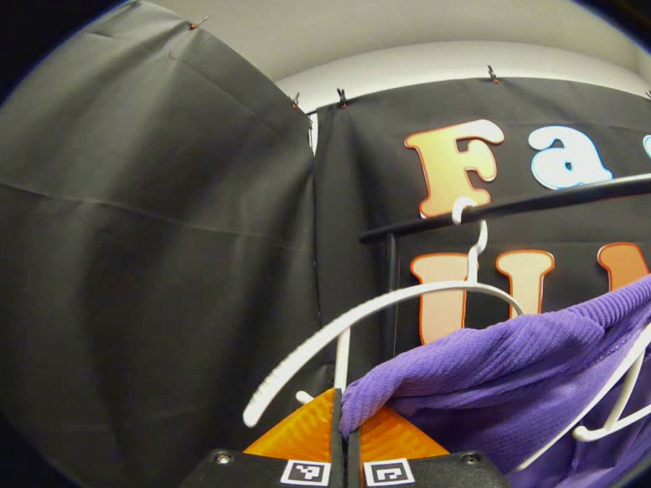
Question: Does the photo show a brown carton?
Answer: No.

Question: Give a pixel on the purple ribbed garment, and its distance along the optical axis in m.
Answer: <508, 362>, 0.089 m

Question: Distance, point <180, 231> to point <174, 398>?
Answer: 0.329 m.

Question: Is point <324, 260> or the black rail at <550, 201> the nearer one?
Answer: The black rail at <550, 201>.

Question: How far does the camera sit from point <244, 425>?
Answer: 0.424 m.

